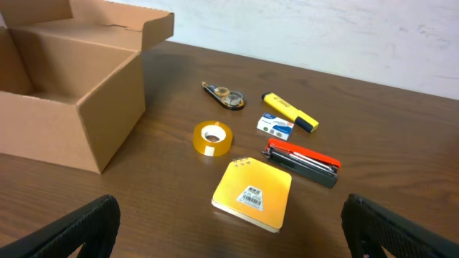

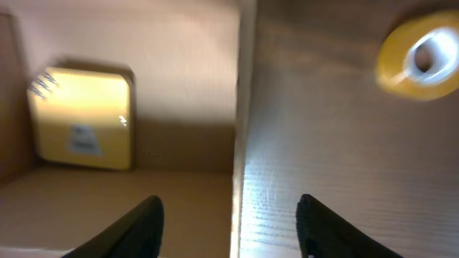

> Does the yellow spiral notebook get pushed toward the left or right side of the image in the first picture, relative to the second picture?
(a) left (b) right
(b) right
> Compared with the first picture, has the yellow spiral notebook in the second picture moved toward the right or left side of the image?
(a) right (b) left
(b) left
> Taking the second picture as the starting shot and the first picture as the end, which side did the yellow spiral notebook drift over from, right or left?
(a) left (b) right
(a) left
